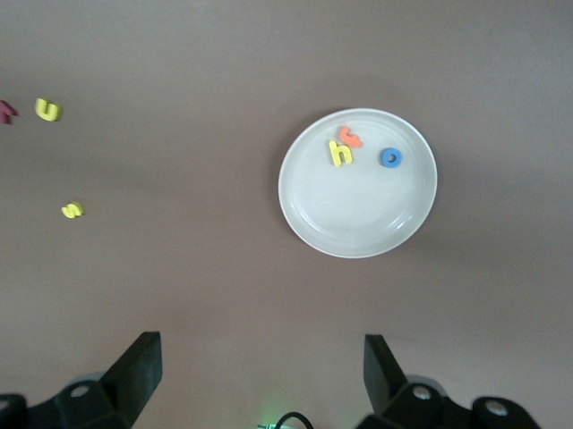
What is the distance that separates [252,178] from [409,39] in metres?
0.250

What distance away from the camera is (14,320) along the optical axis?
23.10 inches

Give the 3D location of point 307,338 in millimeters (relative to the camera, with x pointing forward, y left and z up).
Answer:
(564, -30, -200)

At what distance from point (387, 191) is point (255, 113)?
19.7 centimetres

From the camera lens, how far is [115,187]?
483 mm

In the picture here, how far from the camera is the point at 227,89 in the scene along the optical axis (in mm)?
424

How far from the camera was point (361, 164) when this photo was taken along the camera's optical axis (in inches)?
17.51

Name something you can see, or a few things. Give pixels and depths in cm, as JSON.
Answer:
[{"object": "plate", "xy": [358, 214], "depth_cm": 47.3}]

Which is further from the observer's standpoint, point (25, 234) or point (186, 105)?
point (25, 234)

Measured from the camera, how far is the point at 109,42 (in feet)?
1.347

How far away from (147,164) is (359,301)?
367mm

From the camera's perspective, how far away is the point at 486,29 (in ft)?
1.252

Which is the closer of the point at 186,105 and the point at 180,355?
the point at 186,105

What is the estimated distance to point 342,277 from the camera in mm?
516

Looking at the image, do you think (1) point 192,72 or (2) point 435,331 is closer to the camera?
(1) point 192,72

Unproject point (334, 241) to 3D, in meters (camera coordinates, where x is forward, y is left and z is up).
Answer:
(0.482, -0.063, -0.036)

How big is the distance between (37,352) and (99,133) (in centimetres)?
43.7

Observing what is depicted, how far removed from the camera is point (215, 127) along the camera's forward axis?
0.442 metres
